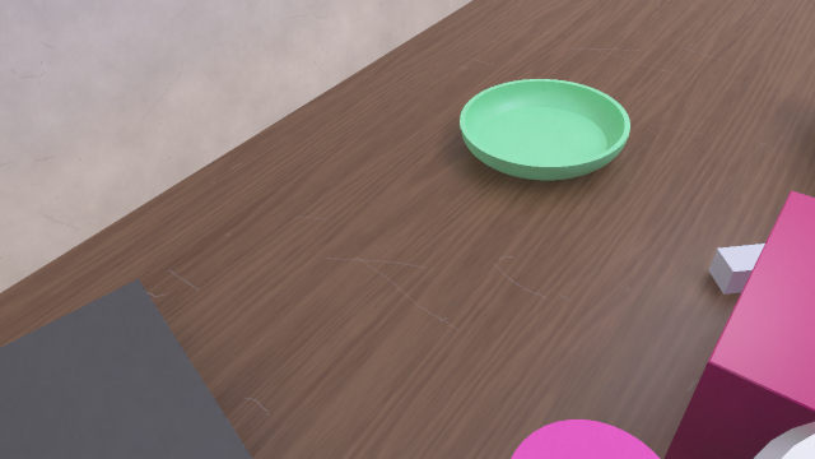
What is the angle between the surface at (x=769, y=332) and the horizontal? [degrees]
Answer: Roughly 0 deg.
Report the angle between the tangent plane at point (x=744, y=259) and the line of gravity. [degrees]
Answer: Roughly 90 deg.
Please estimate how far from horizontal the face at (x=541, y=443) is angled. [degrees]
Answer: Roughly 0 deg.
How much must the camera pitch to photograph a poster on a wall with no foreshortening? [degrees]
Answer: Roughly 41 deg.
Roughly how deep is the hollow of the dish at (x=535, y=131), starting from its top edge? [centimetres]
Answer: Roughly 1.7 cm.
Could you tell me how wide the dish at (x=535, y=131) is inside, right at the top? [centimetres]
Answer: Roughly 10.7 cm.
